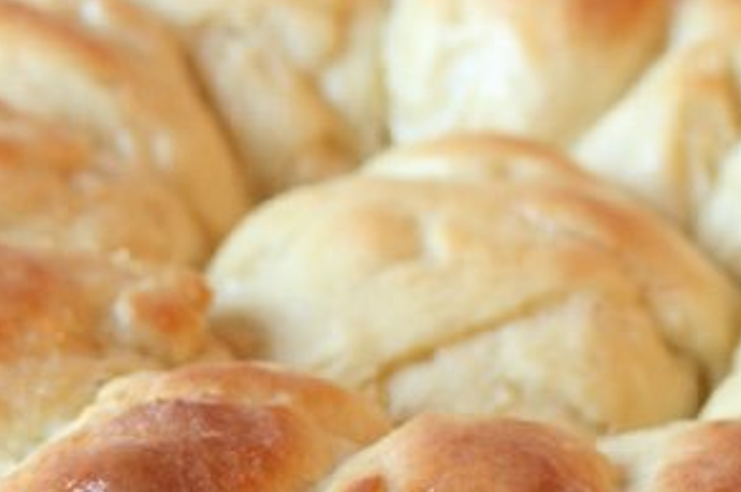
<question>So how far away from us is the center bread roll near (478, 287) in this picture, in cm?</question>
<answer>Roughly 58.0 cm.</answer>
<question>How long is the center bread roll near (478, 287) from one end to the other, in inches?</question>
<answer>I make the center bread roll near (478, 287) about 3.6 in.</answer>
